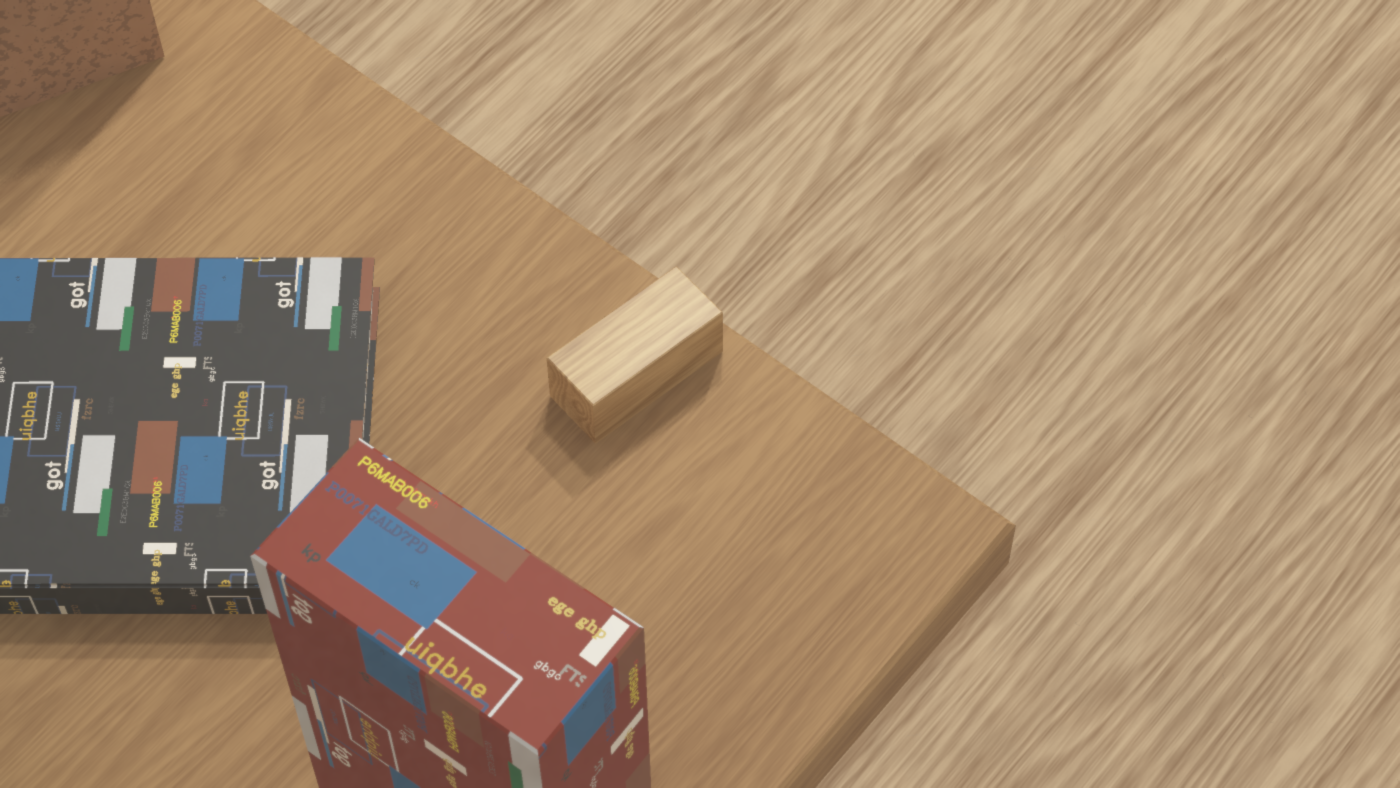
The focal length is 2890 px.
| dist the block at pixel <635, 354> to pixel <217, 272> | 0.14 meters. |
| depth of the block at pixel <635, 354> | 0.90 meters. |
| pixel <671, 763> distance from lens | 0.86 meters. |
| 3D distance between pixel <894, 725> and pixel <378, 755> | 1.00 meters. |
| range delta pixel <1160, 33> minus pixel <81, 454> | 1.11 meters. |
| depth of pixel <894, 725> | 1.73 meters. |
